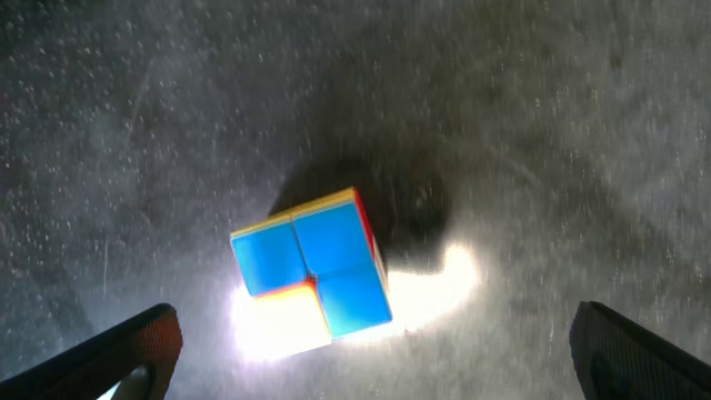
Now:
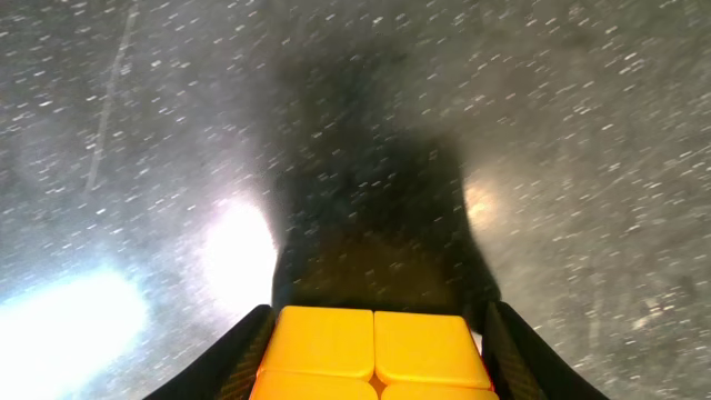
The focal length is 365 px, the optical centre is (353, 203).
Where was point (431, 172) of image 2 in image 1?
[294, 126]
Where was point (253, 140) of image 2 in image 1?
[206, 116]
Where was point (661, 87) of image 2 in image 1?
[393, 77]
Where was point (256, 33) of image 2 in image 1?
[207, 67]
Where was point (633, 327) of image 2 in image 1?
[416, 205]
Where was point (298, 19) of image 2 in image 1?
[225, 60]
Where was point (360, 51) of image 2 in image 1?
[254, 71]
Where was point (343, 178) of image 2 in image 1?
[251, 132]
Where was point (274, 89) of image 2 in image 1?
[216, 91]
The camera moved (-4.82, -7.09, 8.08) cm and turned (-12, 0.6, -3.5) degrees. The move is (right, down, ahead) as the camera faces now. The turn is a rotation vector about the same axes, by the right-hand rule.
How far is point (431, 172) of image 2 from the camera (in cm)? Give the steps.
In image 1: (294, 126)
Lens distortion: small
With the camera's turn undone = (294, 126) rotated by (12, -0.6, 3.5) degrees = (293, 37)
Shift in x = 293 - 431 = -138 px
Pixels from centre = 293 - 353 = -60 px
Depth = (focal length · move right - pixels from centre · move ahead) / shift = (365 · (-4.82) - (-60) · 8.08) / (-138) = (-1759.3 - (-484.8)) / (-138) = -1274.5 / (-138) = 9.2 cm
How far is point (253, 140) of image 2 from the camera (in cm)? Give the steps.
In image 1: (206, 116)
Lens distortion: small
With the camera's turn undone = (206, 116) rotated by (12, -0.6, 3.5) degrees = (198, 19)
Shift in y = 19 - 140 = -121 px
Pixels from centre = 19 - 203 = -184 px
Depth = (focal length · move down - pixels from centre · move ahead) / shift = (365 · (-7.09) - (-184) · 8.08) / (-121) = (-2587.85 - (-1486.72)) / (-121) = -1101.13 / (-121) = 9.1 cm
